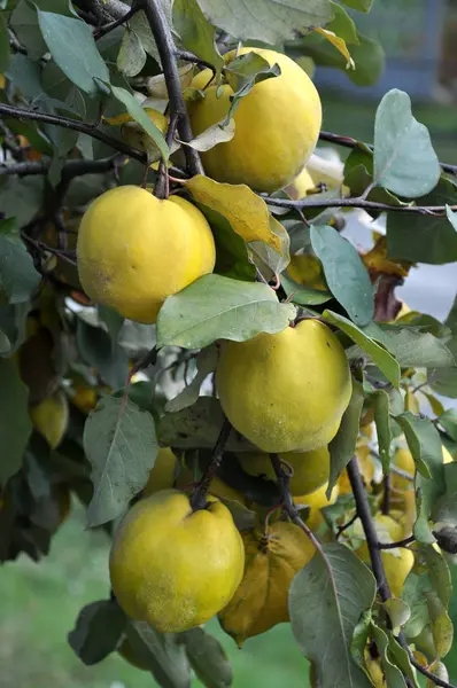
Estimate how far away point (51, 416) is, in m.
1.438
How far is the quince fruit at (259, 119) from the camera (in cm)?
105.7
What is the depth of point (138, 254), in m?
0.984
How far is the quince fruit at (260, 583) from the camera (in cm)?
117.3
